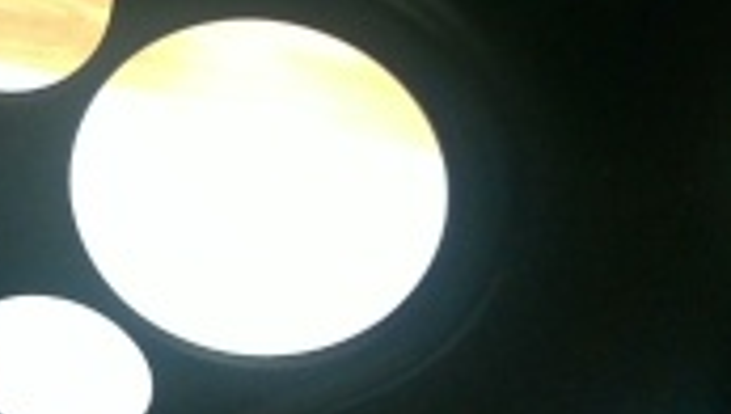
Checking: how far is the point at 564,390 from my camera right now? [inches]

3.3 in

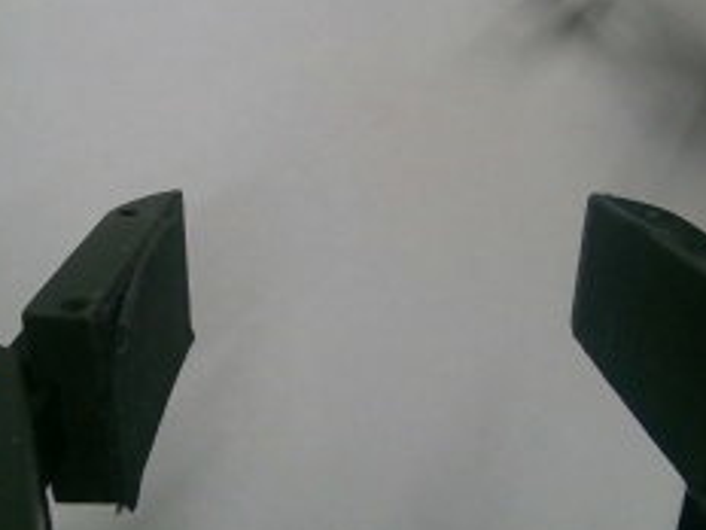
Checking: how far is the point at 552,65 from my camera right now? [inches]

12.2 in

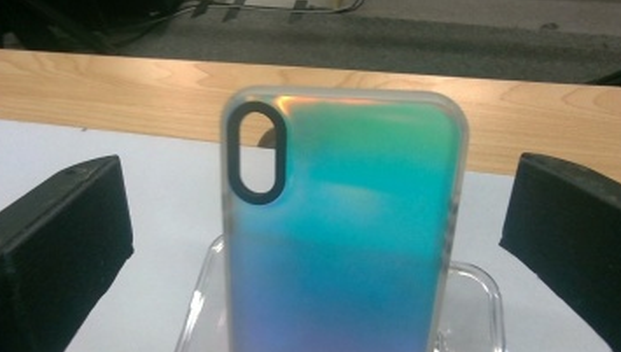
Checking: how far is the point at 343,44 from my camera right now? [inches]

53.8 in

